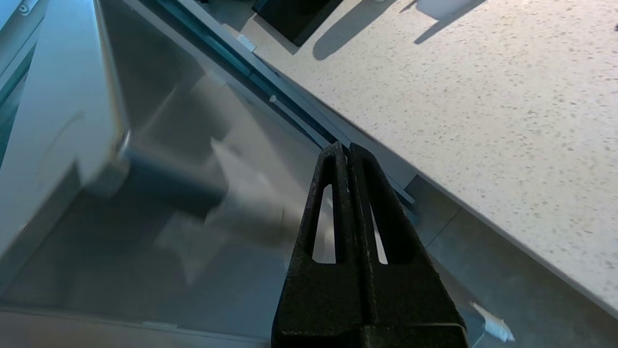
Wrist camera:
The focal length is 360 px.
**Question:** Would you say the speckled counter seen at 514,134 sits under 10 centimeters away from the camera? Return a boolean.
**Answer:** false

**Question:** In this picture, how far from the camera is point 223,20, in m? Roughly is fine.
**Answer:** approx. 1.00 meters

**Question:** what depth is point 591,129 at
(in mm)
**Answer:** approx. 306 millimeters

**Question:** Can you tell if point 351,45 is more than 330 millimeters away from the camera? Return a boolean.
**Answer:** true

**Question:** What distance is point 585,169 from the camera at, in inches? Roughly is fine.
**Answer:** approx. 12 inches

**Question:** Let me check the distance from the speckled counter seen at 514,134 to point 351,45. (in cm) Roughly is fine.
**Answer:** approx. 34 centimeters

